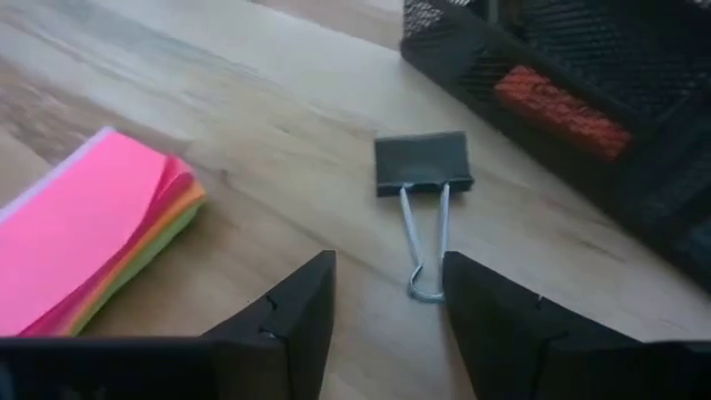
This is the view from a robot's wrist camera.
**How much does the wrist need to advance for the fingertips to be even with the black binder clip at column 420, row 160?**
3.3 cm

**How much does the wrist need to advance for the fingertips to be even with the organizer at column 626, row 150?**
1.8 cm

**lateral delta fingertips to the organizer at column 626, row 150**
right 7.6 cm

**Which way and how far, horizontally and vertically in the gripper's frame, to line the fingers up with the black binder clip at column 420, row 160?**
right 1.3 cm and up 2.4 cm

